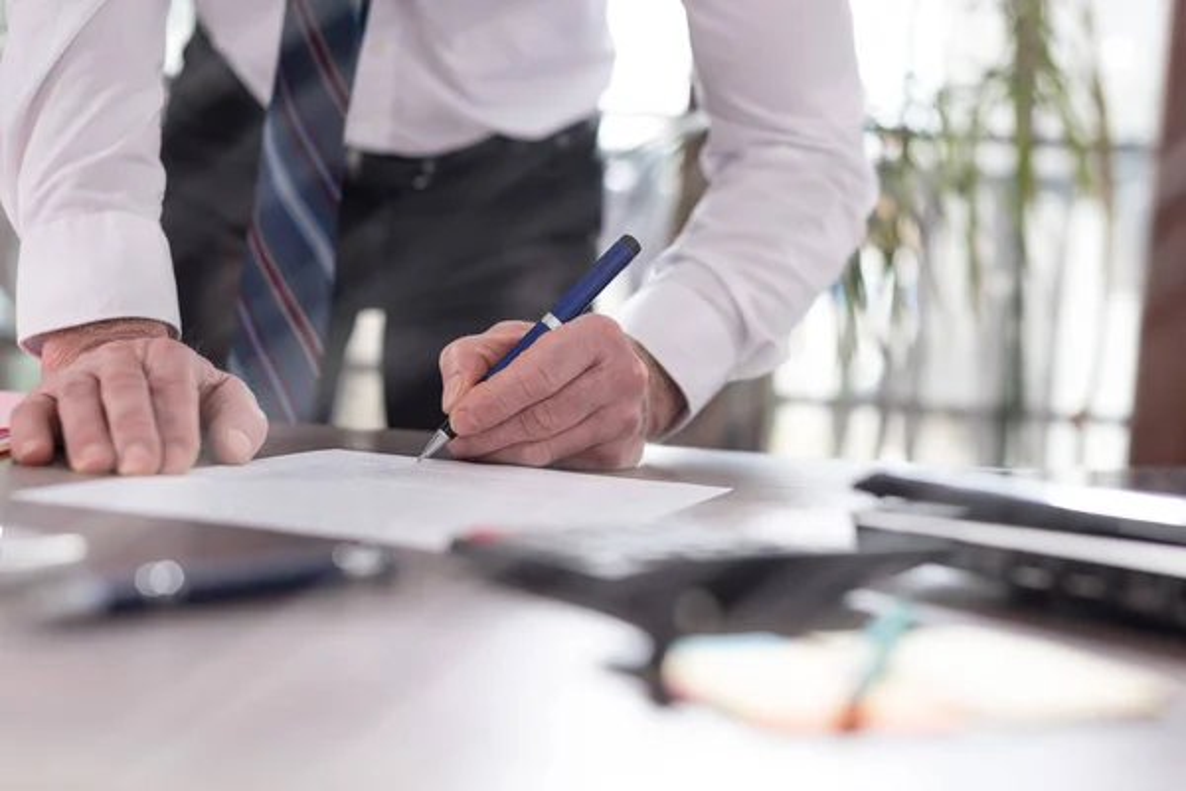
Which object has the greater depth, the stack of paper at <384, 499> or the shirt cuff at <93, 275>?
the shirt cuff
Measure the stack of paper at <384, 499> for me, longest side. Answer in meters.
0.320 meters
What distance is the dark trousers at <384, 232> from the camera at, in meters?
1.324 meters
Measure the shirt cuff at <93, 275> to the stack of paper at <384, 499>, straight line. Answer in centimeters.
35.2 centimeters
